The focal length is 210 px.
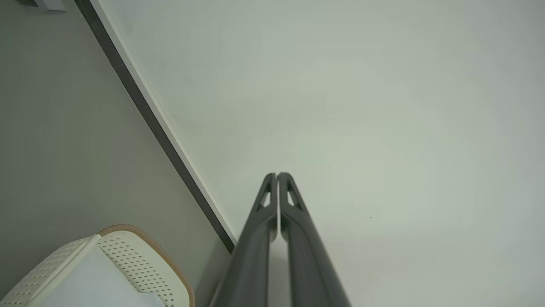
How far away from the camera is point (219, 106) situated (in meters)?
0.592

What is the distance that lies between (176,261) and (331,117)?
625 millimetres

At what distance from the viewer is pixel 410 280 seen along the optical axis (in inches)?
33.69

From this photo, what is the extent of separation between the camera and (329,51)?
1.616 feet

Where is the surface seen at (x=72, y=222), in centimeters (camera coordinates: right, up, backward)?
(-40.4, -11.9, -39.9)

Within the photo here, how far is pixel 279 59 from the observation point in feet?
1.685

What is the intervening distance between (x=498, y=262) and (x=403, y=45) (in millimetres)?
930

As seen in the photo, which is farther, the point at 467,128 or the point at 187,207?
the point at 187,207

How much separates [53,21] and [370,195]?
37.69 inches

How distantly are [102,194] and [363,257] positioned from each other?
0.892 meters

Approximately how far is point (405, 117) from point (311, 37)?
32.1 cm

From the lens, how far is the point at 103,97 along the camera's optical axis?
0.519m

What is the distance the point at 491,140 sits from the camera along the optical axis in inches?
21.52

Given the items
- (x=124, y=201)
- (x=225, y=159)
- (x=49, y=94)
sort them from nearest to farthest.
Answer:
(x=49, y=94), (x=124, y=201), (x=225, y=159)

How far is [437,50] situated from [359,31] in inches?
7.45

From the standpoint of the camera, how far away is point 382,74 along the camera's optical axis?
1.647 feet

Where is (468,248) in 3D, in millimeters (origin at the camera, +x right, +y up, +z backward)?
(730, -320, -740)

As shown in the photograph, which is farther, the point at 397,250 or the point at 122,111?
the point at 397,250

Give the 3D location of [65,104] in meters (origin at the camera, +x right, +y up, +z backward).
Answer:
(-0.454, 0.129, -0.431)

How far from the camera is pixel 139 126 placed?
0.606 meters

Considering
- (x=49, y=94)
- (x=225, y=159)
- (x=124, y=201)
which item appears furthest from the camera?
(x=225, y=159)

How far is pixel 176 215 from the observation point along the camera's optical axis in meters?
0.669
